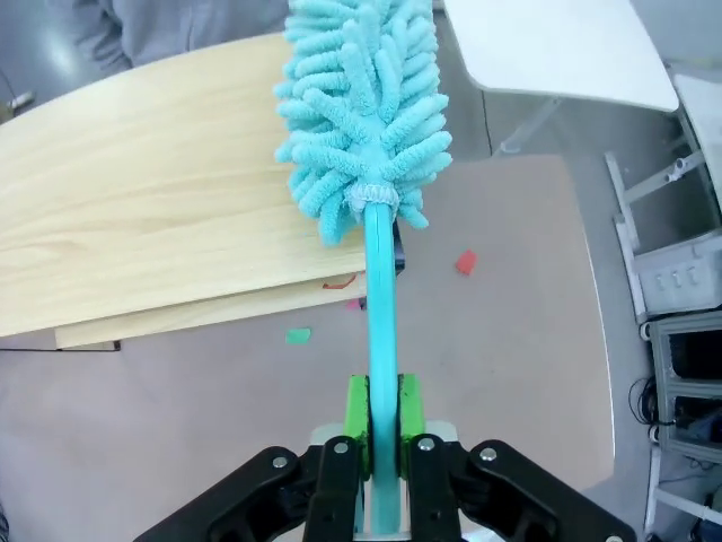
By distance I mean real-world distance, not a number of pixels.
The distance of pixel (556, 466) from pixel (556, 375) is about 16.2 cm.
From the look of it, pixel (460, 146) is 153.2 cm from the camera.
Along the camera's viewing axis, pixel (442, 62) is 158.2 cm out.
The vector from pixel (433, 434) to pixel (442, 62) has a length of 180.7 cm.
